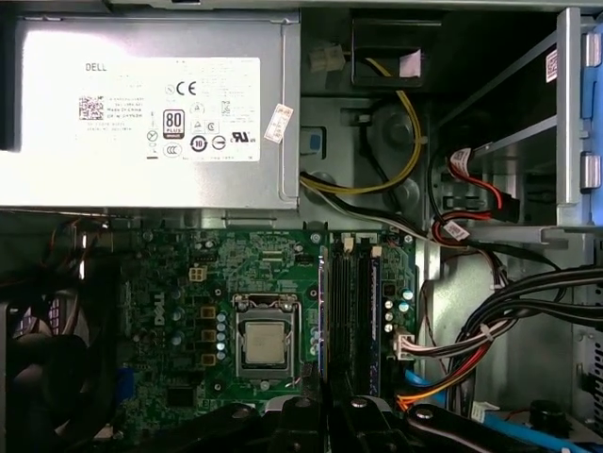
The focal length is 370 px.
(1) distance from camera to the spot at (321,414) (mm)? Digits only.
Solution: 110
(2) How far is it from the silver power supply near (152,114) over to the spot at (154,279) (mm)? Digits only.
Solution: 175
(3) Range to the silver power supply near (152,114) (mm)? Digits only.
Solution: 152
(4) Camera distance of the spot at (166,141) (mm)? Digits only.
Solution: 152
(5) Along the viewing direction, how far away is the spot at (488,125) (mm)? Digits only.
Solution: 224
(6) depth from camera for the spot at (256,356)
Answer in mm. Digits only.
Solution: 289
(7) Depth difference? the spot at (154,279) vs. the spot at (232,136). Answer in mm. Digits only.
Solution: 142
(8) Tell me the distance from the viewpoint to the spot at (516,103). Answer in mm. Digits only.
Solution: 190
